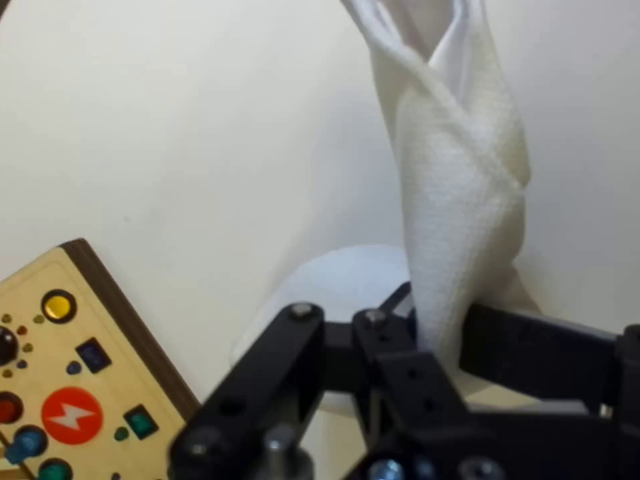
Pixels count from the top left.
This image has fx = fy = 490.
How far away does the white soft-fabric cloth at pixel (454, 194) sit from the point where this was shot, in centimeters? 13.4 centimeters
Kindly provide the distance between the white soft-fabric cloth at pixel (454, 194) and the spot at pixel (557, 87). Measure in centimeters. 22.0 centimeters
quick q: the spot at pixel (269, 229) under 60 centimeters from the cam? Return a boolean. True
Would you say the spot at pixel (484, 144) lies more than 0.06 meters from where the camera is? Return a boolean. True
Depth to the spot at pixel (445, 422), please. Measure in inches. 3.3 inches
